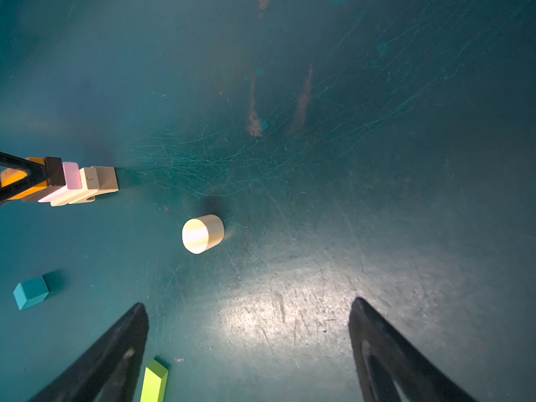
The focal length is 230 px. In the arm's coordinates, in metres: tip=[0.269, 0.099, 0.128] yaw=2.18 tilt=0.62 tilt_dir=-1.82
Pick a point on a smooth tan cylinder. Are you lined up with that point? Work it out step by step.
Smooth tan cylinder: pixel (203, 230)
Where the gripper would land if lowered vertically: (295, 243)
Error right in the picture: about -0.076 m
Error up in the picture: about 0.009 m
Picture right, in the arm's axes = (cos(yaw), sin(yaw)) = (cos(2.18), sin(2.18)) = (-0.572, 0.820)
Picture up, in the arm's axes = (-sin(yaw), cos(yaw)) = (-0.820, -0.572)
Move = error right * picture right + error up * picture up = -0.076 * (-0.572, 0.820) + 0.009 * (-0.820, -0.572) = (0.036, -0.067) m
Target = tip + move = (0.269, 0.099) + (0.036, -0.067) = (0.305, 0.032) m
Distance to move = sqrt(0.036^2 + (-0.067)^2) = 0.076 m
Lined up (within 0.02 m)? 0.076 >= 0.02, so no
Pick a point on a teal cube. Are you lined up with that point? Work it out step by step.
Teal cube: pixel (31, 290)
Where the gripper would land if lowered vertically: (295, 243)
Error right in the picture: about -0.400 m
Error up in the picture: about -0.107 m
Picture right, in the arm's axes = (cos(yaw), sin(yaw)) = (cos(2.18), sin(2.18)) = (-0.572, 0.820)
Picture up, in the arm's axes = (-sin(yaw), cos(yaw)) = (-0.820, -0.572)
Move = error right * picture right + error up * picture up = -0.400 * (-0.572, 0.820) + (-0.107) * (-0.820, -0.572) = (0.317, -0.267) m
Target = tip + move = (0.269, 0.099) + (0.317, -0.267) = (0.586, -0.168) m
Distance to move = sqrt(0.317^2 + (-0.267)^2) = 0.414 m
Lined up (within 0.02 m)? 0.414 >= 0.02, so no
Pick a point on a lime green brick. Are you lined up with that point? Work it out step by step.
Lime green brick: pixel (154, 384)
Where the gripper would land if lowered vertically: (295, 243)
Error right in the picture: about -0.160 m
Error up in the picture: about -0.168 m
Picture right, in the arm's axes = (cos(yaw), sin(yaw)) = (cos(2.18), sin(2.18)) = (-0.572, 0.820)
Picture up, in the arm's axes = (-sin(yaw), cos(yaw)) = (-0.820, -0.572)
Move = error right * picture right + error up * picture up = -0.160 * (-0.572, 0.820) + (-0.168) * (-0.820, -0.572) = (0.229, -0.035) m
Target = tip + move = (0.269, 0.099) + (0.229, -0.035) = (0.498, 0.064) m
Distance to move = sqrt(0.229^2 + (-0.035)^2) = 0.232 m
Lined up (within 0.02 m)? 0.232 >= 0.02, so no
